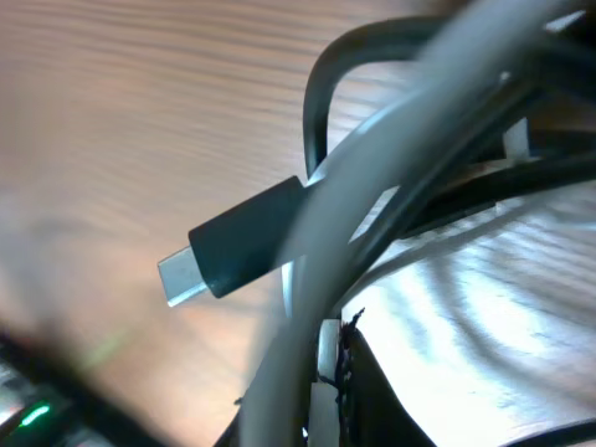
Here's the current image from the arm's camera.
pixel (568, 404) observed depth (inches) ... 4.8
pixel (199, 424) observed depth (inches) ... 10.7
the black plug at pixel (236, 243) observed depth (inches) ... 3.4
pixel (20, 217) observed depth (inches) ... 10.2
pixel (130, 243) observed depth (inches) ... 8.1
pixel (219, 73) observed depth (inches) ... 5.1
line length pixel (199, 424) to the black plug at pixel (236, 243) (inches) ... 9.2
